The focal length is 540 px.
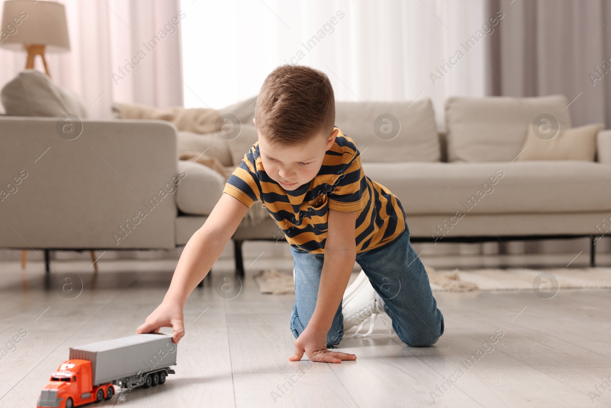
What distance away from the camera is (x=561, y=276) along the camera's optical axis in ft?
7.05

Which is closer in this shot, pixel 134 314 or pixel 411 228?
pixel 134 314

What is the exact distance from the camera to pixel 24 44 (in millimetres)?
3070

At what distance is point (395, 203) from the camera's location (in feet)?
4.02

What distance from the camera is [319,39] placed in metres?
3.73

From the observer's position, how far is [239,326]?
52.3 inches

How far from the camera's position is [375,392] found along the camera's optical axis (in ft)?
2.59

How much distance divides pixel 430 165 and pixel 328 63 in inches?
59.2

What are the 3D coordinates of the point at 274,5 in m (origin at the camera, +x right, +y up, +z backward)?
(-0.21, 1.35, -3.65)

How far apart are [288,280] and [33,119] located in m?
1.11

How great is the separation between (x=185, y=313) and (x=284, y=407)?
0.84m

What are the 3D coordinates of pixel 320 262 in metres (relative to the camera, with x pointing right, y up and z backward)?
(0.03, -0.13, -1.21)

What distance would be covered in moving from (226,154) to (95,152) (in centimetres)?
83

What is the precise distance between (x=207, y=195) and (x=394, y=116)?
1514mm

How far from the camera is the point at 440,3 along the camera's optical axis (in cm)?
383

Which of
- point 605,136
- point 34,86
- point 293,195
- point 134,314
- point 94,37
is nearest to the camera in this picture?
point 293,195

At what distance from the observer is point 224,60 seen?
11.9ft

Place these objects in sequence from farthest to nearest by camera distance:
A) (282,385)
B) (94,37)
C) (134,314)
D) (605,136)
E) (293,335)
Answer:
(94,37)
(605,136)
(134,314)
(293,335)
(282,385)

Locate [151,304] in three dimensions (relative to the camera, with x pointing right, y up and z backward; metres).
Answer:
(-0.48, -0.31, -1.67)

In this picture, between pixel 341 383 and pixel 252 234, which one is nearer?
pixel 341 383

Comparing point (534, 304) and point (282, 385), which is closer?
point (282, 385)

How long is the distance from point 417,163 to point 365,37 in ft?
4.94

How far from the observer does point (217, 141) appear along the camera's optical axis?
273cm
